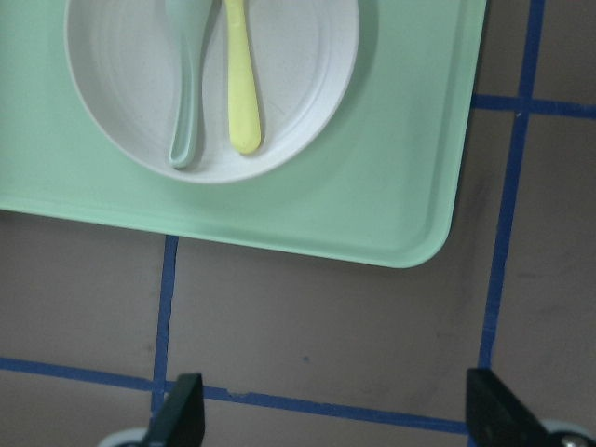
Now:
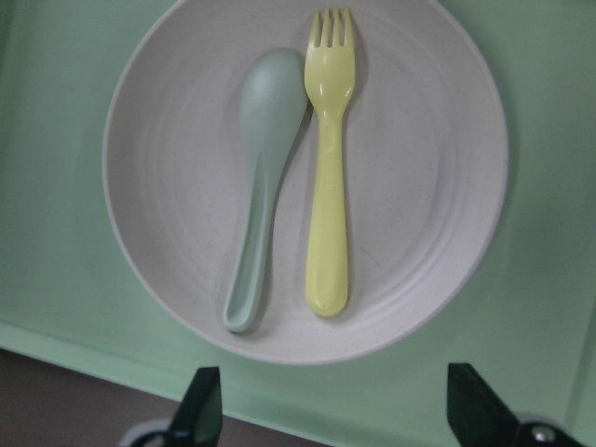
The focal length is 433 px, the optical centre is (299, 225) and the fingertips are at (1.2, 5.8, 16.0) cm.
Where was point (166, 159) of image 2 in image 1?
[114, 48]
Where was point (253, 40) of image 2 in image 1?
out of view
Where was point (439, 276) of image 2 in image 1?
[322, 108]
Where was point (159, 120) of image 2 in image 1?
[106, 17]
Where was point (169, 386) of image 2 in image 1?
[135, 221]
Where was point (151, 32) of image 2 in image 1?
out of view
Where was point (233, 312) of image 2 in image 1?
[175, 155]
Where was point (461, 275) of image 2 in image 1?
[335, 100]
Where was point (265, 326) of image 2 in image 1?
[203, 165]
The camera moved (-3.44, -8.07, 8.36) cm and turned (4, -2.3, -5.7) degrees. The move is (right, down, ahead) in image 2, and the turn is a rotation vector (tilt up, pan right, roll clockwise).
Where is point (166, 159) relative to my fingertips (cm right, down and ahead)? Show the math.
In image 1: (114, 48)
Lens distortion: small
Without the rotation = (114, 48) rotated by (-4, 2.3, 5.7) degrees = (155, 69)
Parallax in y = 69 − 159 = -90 px
Pixels from centre = 69 − 225 = -156 px
Depth = (focal length × move down − pixels from centre × move ahead) ÷ parallax = (433 × (-8.07) − (-156) × 8.36) ÷ (-90) = (-3494.31 − (-1304.16)) ÷ (-90) = -2190.15 ÷ (-90) = 24.3 cm
Right of the camera = (x − centre x) × depth ÷ focal length = (166 − 299) × 24.3 ÷ 433 = -7.5 cm
Down from the camera = (y − centre y) × depth ÷ focal length = (159 − 225) × 24.3 ÷ 433 = -3.7 cm
Offset = (right, down, depth) − fingertips = (-7.5, -3.7, 24.3) − (1.2, 5.8, 16.0) = (-8.7, -9.5, 8.3) cm
Would the fingertips close on that exact spot? no
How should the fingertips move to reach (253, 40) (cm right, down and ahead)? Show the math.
In image 1: out of view, so can't triangulate
Depth by eye ≈ 23.2 cm
Right of the camera = (x − centre x) × depth ÷ focal length = (253 − 299) × 23.2 ÷ 433 = -2.5 cm
Down from the camera = (y − centre y) × depth ÷ focal length = (40 − 225) × 23.2 ÷ 433 = -9.9 cm
Offset = (right, down, depth) − fingertips = (-2.5, -9.9, 23.2) − (1.2, 5.8, 16.0) = (-3.7, -15.7, 7.2) cm
Would the fingertips close on that exact spot? no
